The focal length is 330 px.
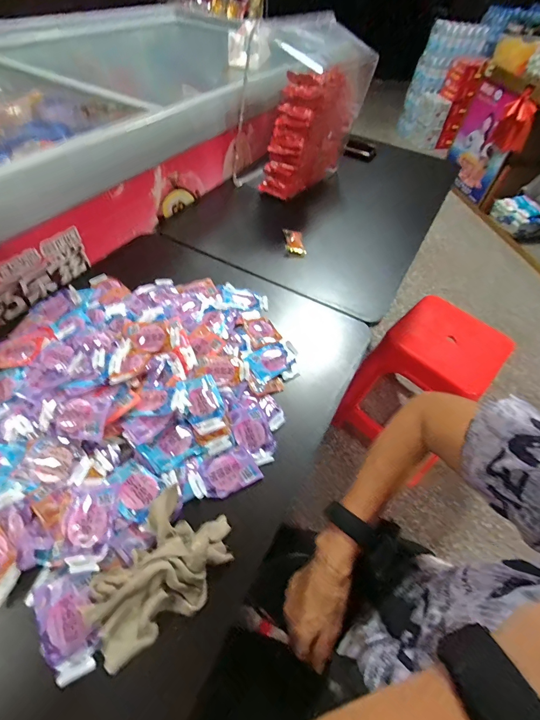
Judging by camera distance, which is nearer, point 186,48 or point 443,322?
point 443,322

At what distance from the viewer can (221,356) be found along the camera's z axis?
47.3 centimetres

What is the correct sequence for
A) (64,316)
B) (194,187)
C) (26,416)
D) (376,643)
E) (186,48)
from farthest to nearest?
(186,48)
(194,187)
(64,316)
(26,416)
(376,643)

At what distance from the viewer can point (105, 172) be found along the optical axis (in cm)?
54.7

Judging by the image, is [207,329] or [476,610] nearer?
[476,610]

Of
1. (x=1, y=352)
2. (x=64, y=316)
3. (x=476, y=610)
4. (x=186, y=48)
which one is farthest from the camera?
(x=186, y=48)

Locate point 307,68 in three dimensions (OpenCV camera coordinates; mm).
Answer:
(67, -522, 596)

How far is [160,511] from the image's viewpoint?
1.102ft

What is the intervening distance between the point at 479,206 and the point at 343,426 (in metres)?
1.68

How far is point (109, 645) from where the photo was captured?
0.956 feet

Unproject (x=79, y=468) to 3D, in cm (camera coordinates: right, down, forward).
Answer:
(-20.8, 11.8, 36.3)

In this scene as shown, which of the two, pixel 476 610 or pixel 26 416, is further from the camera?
pixel 26 416

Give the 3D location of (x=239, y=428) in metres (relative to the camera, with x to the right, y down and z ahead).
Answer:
(-0.039, 0.088, 0.428)

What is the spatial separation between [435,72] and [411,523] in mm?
2570

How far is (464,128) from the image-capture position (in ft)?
6.88

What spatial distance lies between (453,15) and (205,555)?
261.8cm

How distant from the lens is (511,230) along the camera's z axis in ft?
7.26

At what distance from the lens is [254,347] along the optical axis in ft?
1.66

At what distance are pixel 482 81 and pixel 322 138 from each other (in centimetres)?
157.8

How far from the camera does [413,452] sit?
1.226ft

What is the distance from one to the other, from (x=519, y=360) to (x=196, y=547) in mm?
1696

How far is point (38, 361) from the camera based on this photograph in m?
0.44

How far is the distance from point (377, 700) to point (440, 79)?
2.82 meters
